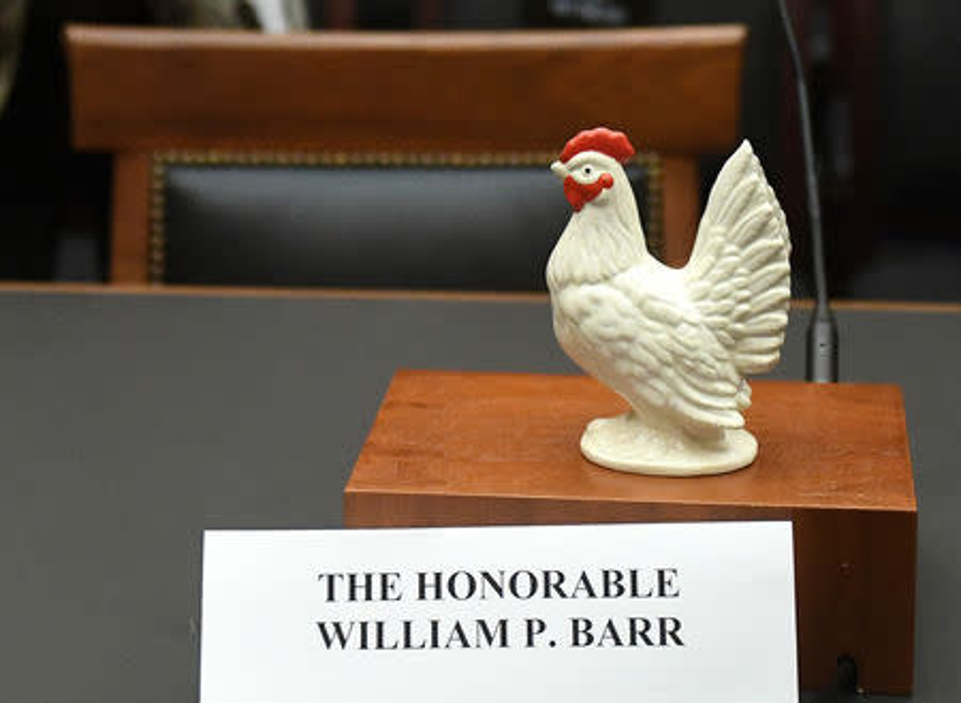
In terms of distance to the camera, which is greater: the white ceramic chicken statue @ (667, 313) or the chair backrest @ (374, 129)? Tell me briefly.
The chair backrest.
Determine whether the surface at (692, 548) or the surface at (329, 118) is closer to the camera. Answer in a sentence.
It's the surface at (692, 548).
what depth is the surface at (150, 180) at
Answer in a sentence.
The camera is 2.21 meters from the surface at (150, 180).
Straight-line distance, the surface at (329, 118) to the white ceramic chicken statue @ (667, 313)? Answer in a sentence.
The distance is about 0.99 meters.
Compute the depth of the surface at (635, 45) in camera coordinates. Answer in a sentence.
It's roughly 2.18 meters from the lens.
